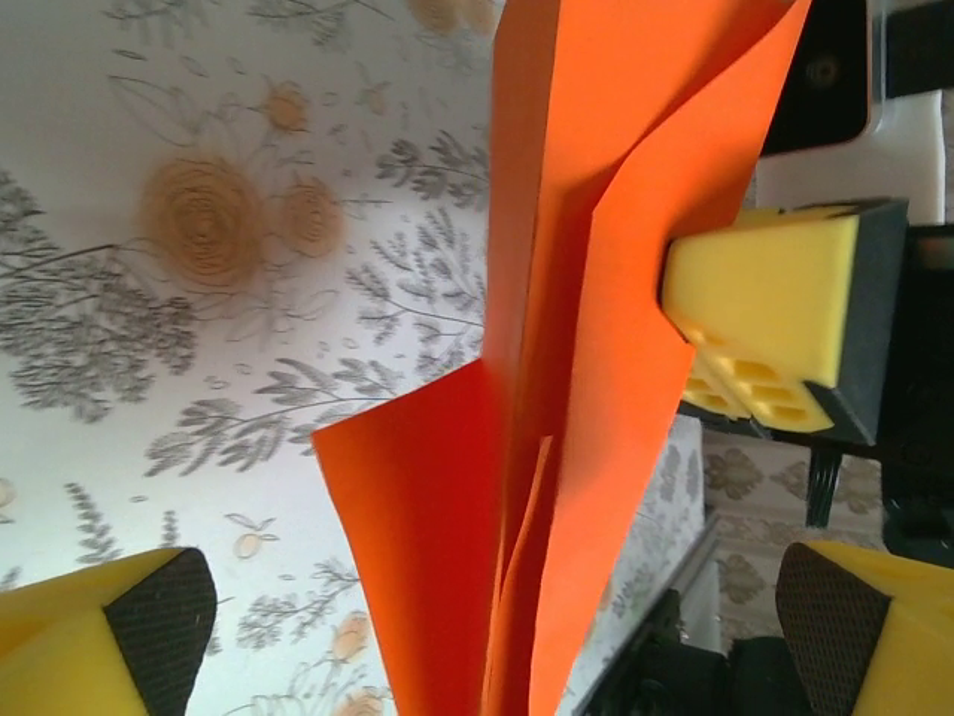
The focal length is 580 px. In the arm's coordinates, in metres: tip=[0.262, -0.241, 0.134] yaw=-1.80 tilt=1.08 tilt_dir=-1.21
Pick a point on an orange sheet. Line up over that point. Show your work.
Orange sheet: at (634, 105)
Where the gripper would land: (127, 503)
Offset right in the picture ~ 0.017 m
Offset up in the picture ~ 0.079 m
Picture right, in the arm's axes = (cos(yaw), sin(yaw)) = (cos(-1.80), sin(-1.80)) = (-0.227, -0.974)
Picture up, in the arm's axes = (-sin(yaw), cos(yaw)) = (0.974, -0.227)
Move = offset right * picture right + offset up * picture up = 0.017 * (-0.227, -0.974) + 0.079 * (0.974, -0.227) = (0.073, -0.034) m
Target = tip + move = (0.262, -0.241) + (0.073, -0.034) = (0.335, -0.275) m
Distance to move = sqrt(0.073**2 + (-0.034)**2) = 0.081 m
Lined up to begin with (within 0.02 m)? 0.081 >= 0.02, so no
